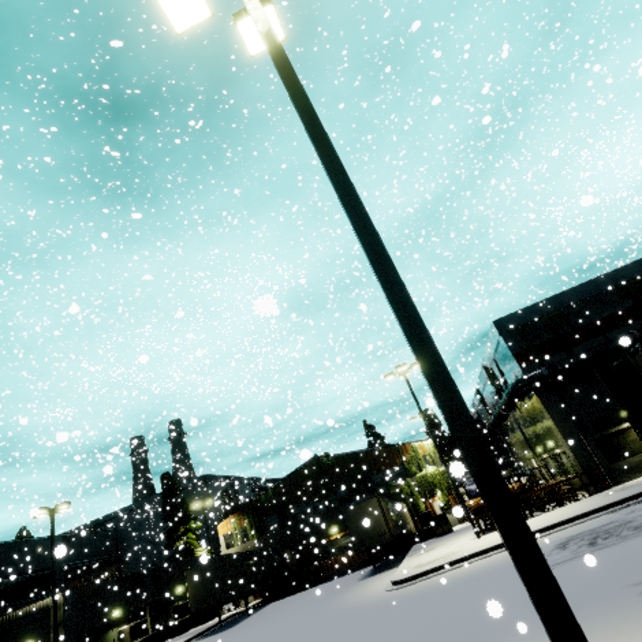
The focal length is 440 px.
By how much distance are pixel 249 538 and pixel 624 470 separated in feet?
115

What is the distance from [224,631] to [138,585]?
9.03 m

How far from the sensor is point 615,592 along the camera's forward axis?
9.77m

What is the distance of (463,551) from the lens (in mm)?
21899

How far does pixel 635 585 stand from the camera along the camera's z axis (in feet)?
31.9

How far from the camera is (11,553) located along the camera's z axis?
33946mm

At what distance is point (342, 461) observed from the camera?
46.2 metres

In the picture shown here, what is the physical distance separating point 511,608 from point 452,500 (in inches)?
1284

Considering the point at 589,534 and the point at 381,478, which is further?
the point at 381,478

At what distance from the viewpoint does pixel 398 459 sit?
1765 inches

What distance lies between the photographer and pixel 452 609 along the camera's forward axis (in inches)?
525

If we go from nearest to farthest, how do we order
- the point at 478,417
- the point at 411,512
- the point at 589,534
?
1. the point at 589,534
2. the point at 411,512
3. the point at 478,417

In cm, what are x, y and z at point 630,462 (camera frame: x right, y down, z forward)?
(1701, 767, 2514)

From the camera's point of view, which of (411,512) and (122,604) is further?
(411,512)

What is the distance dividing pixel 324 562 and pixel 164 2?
46.6 m

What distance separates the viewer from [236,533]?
153 ft

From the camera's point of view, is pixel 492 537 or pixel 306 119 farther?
pixel 492 537

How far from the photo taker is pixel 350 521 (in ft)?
97.9

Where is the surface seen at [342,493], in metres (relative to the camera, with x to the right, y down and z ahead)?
(2.07, 17.14, 45.30)

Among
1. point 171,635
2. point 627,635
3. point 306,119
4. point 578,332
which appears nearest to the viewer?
point 306,119

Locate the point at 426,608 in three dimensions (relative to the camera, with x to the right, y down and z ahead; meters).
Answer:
(3.35, 9.08, 14.70)

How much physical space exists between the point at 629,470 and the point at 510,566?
13513 millimetres

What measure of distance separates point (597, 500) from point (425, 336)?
23.4 metres
